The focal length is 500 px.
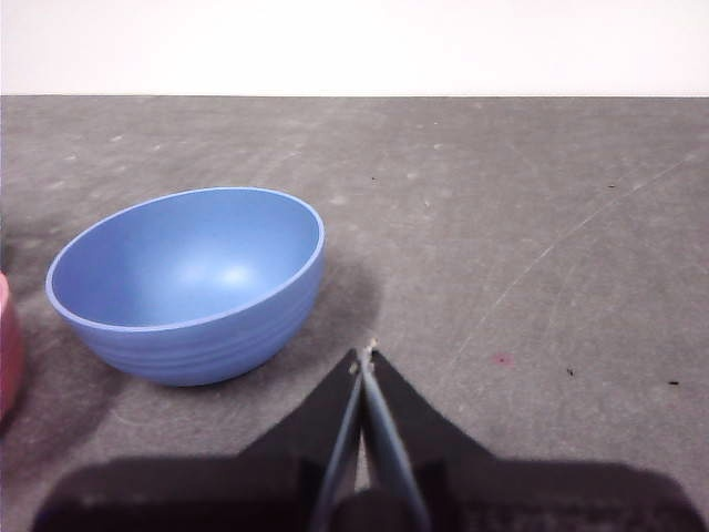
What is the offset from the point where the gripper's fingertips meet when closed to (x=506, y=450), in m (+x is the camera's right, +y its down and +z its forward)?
(0.070, 0.065, 0.112)

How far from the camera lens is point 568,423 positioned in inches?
10.09

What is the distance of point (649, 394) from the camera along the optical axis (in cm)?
26.8

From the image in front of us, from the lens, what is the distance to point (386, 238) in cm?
41.5

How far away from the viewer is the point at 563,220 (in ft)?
1.385

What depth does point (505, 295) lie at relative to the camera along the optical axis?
345mm

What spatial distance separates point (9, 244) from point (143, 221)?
20.4 cm

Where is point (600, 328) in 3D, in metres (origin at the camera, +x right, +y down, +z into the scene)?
(0.147, 0.040, 0.311)

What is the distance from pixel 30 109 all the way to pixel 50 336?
0.658 m

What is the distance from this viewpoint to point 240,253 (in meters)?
0.356

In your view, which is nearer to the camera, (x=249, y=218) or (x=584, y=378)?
(x=584, y=378)

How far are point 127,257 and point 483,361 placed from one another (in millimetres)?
233

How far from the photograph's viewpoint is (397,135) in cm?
61.5

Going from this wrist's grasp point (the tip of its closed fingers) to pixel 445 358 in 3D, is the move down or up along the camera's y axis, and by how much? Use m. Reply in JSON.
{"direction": "down", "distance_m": 0.031}

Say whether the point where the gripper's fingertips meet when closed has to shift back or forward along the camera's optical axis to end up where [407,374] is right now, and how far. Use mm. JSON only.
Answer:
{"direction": "forward", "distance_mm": 157}

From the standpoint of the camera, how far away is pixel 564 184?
476 millimetres

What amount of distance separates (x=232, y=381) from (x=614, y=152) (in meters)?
0.457

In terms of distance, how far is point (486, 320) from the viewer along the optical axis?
1.064 ft

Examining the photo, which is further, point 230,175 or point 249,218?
point 230,175

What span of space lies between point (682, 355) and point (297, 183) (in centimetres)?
36.6

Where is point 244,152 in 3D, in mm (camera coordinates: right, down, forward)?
(-142, -134, 598)

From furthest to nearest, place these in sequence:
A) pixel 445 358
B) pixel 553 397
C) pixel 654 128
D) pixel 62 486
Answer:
1. pixel 654 128
2. pixel 445 358
3. pixel 553 397
4. pixel 62 486

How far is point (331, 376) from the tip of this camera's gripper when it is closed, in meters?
0.024

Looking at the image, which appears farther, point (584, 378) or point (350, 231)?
point (350, 231)

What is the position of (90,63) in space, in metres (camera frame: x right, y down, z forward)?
(-0.458, -0.337, 0.841)

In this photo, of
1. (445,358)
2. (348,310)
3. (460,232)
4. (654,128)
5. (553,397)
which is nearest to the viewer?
(553,397)
